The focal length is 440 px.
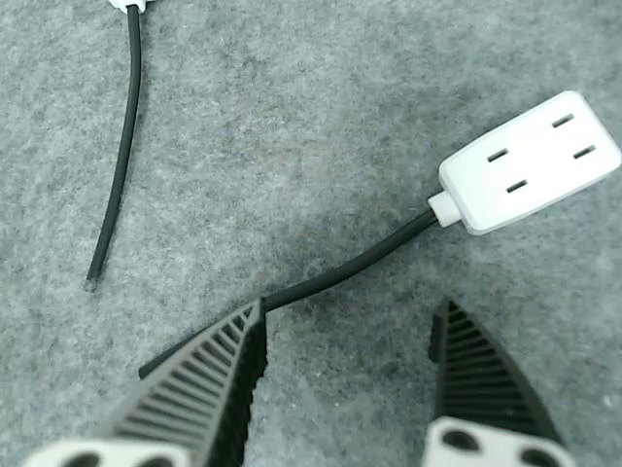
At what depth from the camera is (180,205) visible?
163mm

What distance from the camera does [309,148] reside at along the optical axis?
157 mm

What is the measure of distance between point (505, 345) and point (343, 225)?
2.62 inches

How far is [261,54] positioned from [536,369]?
143mm

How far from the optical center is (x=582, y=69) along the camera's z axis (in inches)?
5.85

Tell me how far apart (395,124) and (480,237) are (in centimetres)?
4.9

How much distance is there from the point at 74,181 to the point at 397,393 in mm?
142

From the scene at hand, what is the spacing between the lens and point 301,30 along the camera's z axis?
0.159 m

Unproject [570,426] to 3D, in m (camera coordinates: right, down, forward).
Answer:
(0.085, 0.062, 0.141)

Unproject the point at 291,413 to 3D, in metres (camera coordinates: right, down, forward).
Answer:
(-0.004, 0.063, 0.152)

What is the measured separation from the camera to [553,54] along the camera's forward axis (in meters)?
0.150

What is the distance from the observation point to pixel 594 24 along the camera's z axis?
0.488 feet

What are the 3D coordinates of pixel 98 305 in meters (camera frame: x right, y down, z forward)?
(-0.076, 0.028, 0.165)

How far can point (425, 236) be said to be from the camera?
0.490ft

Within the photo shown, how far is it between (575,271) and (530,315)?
0.067 feet

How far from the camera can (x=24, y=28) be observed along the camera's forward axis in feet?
0.585

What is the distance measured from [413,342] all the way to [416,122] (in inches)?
2.98

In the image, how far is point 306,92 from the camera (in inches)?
6.23
